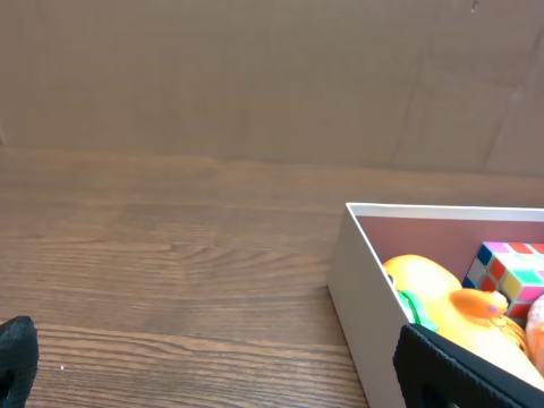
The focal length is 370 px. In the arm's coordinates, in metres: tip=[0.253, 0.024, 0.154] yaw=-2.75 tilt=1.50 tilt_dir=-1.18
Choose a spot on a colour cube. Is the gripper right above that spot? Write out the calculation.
Colour cube: pixel (516, 268)
Where the gripper would land: below the image
Offset right in the image ≈ 0.246 m
Offset up in the image ≈ 0.164 m
Image right, in the arm's axes = (cos(yaw), sin(yaw)) = (cos(-2.75), sin(-2.75)) = (-0.924, -0.382)
Image up, in the arm's axes = (-sin(yaw), cos(yaw)) = (0.382, -0.924)
Move = offset right × image right + offset up × image up = 0.246 × (-0.924, -0.382) + 0.164 × (0.382, -0.924) = (-0.165, -0.246) m
Target = tip + move = (0.253, 0.024) + (-0.165, -0.246) = (0.088, -0.222) m
Distance to move = √((-0.165)² + (-0.246)²) = 0.296 m
Lined up (within 0.02 m)? 0.296 ≥ 0.02, so no
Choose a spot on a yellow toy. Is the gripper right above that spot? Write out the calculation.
Yellow toy: pixel (462, 309)
Where the gripper would land: below the image
Offset right in the image ≈ 0.166 m
Offset up in the image ≈ 0.109 m
Image right, in the arm's axes = (cos(yaw), sin(yaw)) = (cos(-2.75), sin(-2.75)) = (-0.924, -0.382)
Image up, in the arm's axes = (-sin(yaw), cos(yaw)) = (0.382, -0.924)
Move = offset right × image right + offset up × image up = 0.166 × (-0.924, -0.382) + 0.109 × (0.382, -0.924) = (-0.112, -0.164) m
Target = tip + move = (0.253, 0.024) + (-0.112, -0.164) = (0.141, -0.140) m
Distance to move = √((-0.112)² + (-0.164)²) = 0.199 m
Lined up (within 0.02 m)? 0.199 ≥ 0.02, so no
